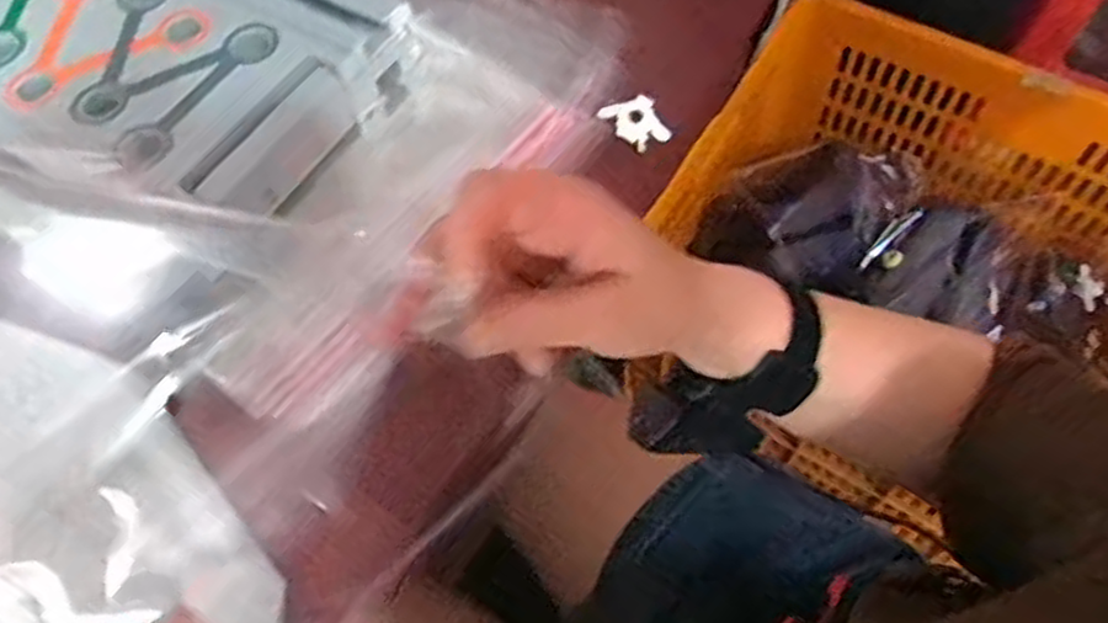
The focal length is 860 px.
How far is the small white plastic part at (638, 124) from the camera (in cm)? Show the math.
Opposite edges: (615, 103), (643, 153)
Physical size ≈ 4.3 cm
Apparent size = √((643 - 615)² + (153 - 103)²) = 57 px
Distance from the camera = focal length · physical size / apparent size = 860 · 4.3 / 57 = 64.9 cm
